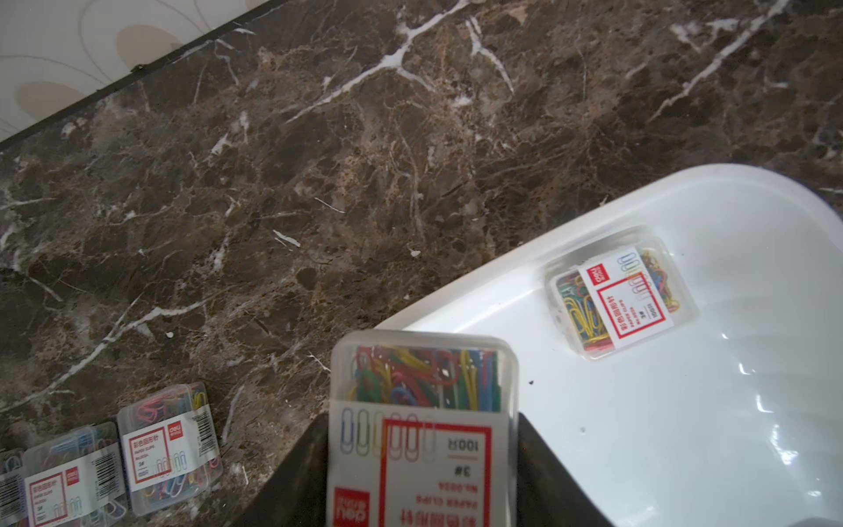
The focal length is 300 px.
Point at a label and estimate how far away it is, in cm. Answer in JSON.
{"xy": [168, 449], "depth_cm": 19.8}
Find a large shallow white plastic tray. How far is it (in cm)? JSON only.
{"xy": [692, 429], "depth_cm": 18.1}
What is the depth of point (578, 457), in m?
0.187
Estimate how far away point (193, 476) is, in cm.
19.7
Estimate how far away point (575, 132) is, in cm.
21.6
